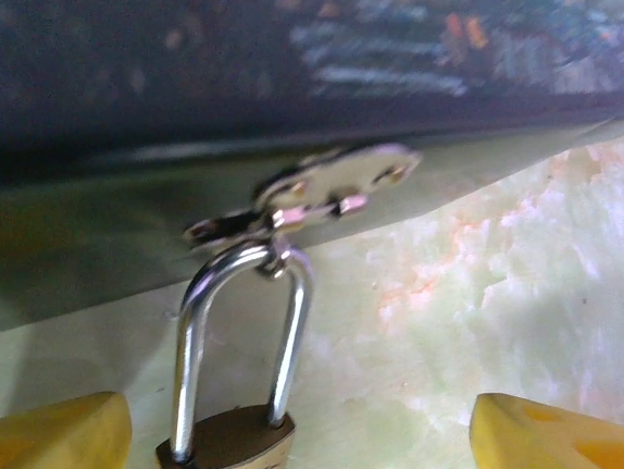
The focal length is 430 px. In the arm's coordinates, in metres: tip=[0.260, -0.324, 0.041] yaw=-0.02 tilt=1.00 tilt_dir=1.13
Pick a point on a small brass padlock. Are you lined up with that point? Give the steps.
Small brass padlock: at (225, 464)
Spot straight below the gripper: (244, 392)
Offset right in the picture: about -0.016 m
Offset up in the picture: about -0.015 m
Picture right, in the arm's axes = (cos(yaw), sin(yaw)) = (cos(-0.02), sin(-0.02)) = (1.000, -0.020)
Picture up, in the arm's axes = (-sin(yaw), cos(yaw)) = (0.020, 1.000)
Move = offset right * picture right + offset up * picture up = -0.016 * (1.000, -0.020) + (-0.015) * (0.020, 1.000) = (-0.016, -0.015) m
Target = tip + move = (0.260, -0.324) + (-0.016, -0.015) = (0.244, -0.339) m
Length of the move = sqrt((-0.016)^2 + (-0.015)^2) = 0.022 m
Lined up (within 0.02 m)? 0.022 >= 0.02, so no
